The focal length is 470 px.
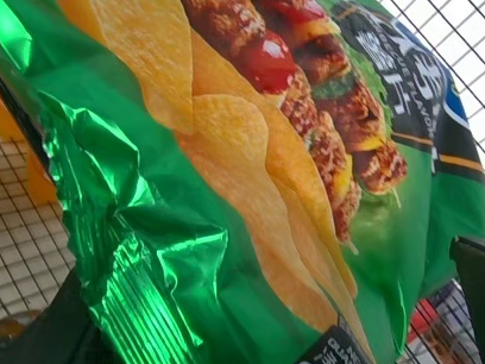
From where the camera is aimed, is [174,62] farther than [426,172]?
No

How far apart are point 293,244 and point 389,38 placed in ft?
0.341

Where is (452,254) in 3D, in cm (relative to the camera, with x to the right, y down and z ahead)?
(4.8, 1.7, 10.4)

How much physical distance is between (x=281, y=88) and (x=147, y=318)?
63mm

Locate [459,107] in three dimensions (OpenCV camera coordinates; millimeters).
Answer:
(80, -28, 171)

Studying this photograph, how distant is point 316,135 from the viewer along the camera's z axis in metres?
0.107

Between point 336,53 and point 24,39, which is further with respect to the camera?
point 336,53

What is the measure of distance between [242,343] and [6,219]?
1.041 feet

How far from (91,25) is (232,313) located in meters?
0.052

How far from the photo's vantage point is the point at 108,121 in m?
0.067

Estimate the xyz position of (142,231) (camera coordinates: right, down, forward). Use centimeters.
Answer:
(-1.3, 0.7, 6.2)

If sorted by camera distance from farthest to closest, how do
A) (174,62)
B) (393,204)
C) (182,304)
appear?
1. (393,204)
2. (174,62)
3. (182,304)

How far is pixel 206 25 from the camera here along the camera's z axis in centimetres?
10.0

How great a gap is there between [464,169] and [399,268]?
0.071m

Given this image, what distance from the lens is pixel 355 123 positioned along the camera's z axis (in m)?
0.119

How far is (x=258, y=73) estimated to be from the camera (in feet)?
0.336

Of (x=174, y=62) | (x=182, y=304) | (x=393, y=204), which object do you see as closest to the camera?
(x=182, y=304)

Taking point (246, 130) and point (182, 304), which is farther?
point (246, 130)

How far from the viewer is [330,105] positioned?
11.5 centimetres

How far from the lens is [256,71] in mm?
102

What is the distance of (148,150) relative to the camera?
68mm

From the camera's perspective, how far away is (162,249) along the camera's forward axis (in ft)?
0.203
